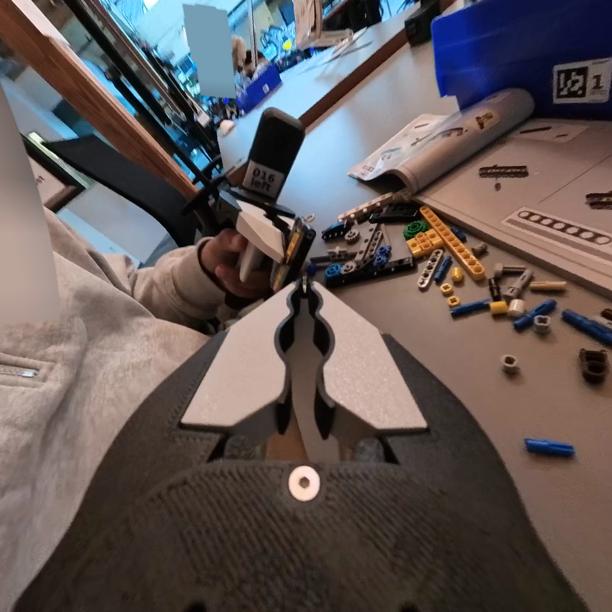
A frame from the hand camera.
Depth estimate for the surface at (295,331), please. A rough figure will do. roughly 25 cm
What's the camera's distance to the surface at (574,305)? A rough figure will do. roughly 14 cm
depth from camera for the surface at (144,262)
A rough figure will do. roughly 418 cm
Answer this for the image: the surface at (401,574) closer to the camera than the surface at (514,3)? yes
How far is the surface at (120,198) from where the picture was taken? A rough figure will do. roughly 409 cm
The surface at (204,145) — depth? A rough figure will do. roughly 331 cm
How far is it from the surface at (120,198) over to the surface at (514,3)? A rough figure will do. roughly 520 cm
